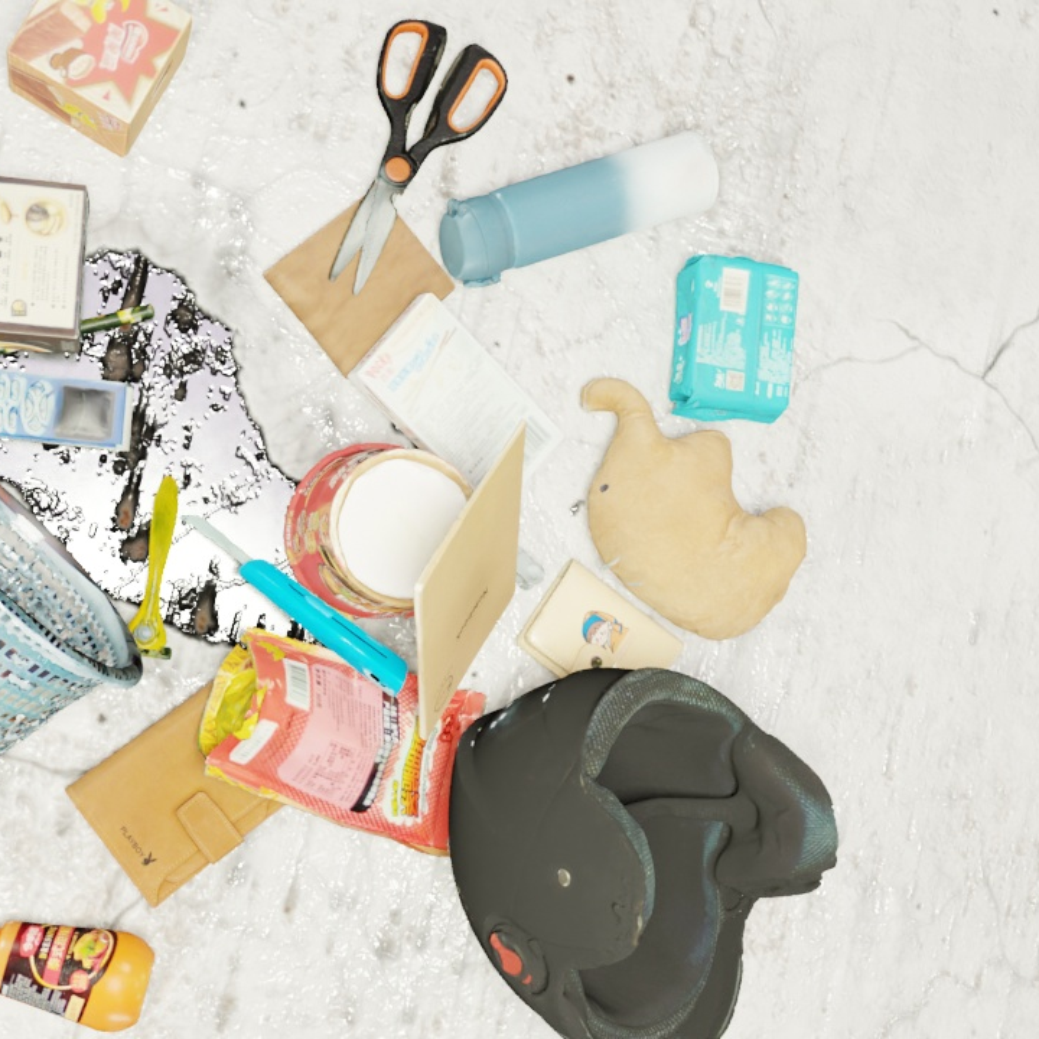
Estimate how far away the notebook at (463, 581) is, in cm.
90.5
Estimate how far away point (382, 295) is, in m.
0.990
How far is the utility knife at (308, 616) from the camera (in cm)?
95.3
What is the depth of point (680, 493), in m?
0.981
